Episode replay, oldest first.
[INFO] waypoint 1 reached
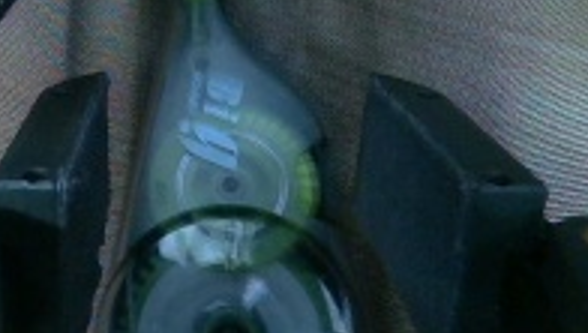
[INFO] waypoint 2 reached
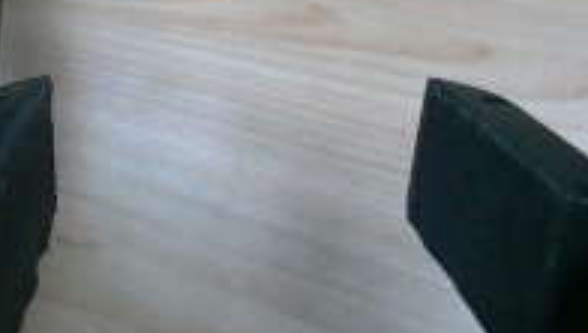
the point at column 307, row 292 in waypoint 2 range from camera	17cm
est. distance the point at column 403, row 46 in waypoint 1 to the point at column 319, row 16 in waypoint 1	2cm
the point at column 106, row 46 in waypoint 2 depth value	20cm
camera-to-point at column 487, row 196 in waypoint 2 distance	9cm
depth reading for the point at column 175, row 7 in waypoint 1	14cm
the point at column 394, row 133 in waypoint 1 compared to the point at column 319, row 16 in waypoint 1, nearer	the point at column 394, row 133 in waypoint 1
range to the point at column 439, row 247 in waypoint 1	8cm
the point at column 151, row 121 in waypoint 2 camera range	19cm
